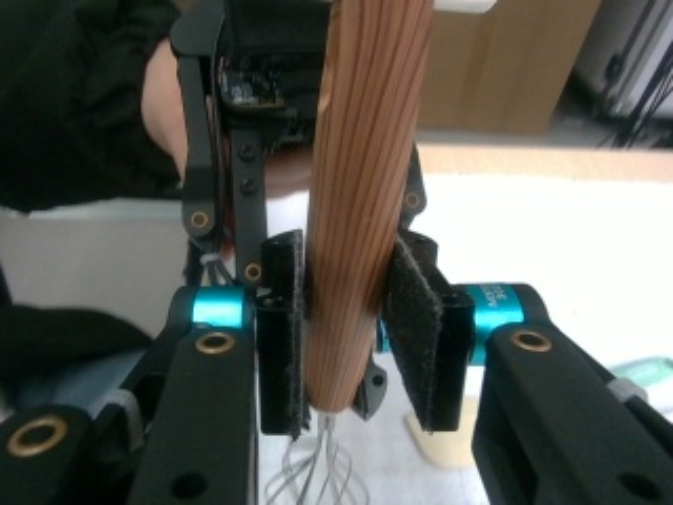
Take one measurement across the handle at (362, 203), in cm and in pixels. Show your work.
Actual span ≈ 1.6 cm
Opposite edges: (309, 197), (400, 208)
Span in pixels = √((400 − 309)² + (208 − 197)²) = 92 px
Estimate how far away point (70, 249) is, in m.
1.369
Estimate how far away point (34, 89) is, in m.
0.246
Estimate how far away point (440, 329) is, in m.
0.071
